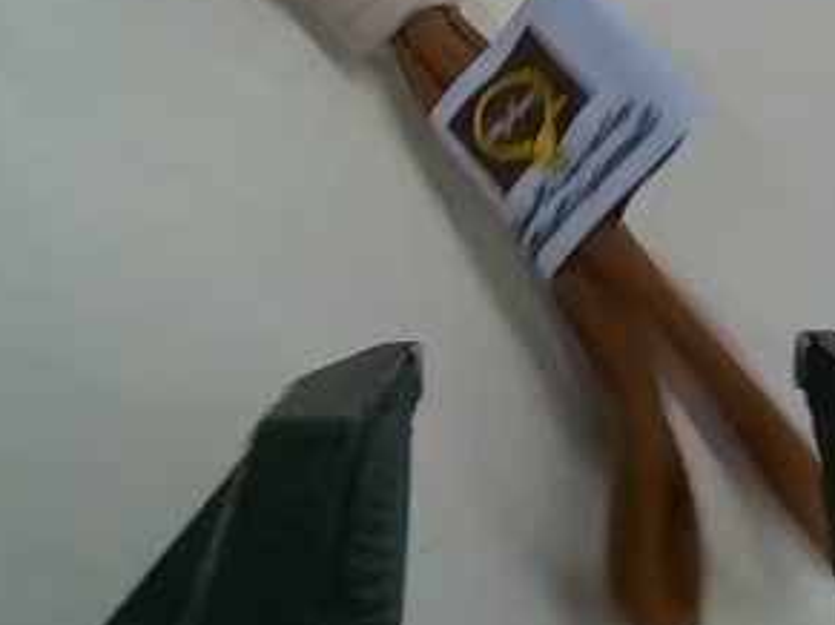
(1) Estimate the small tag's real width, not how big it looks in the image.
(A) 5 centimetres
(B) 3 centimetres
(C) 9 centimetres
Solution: (B)
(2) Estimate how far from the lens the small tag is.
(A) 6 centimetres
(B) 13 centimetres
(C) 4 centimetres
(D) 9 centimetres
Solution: (B)
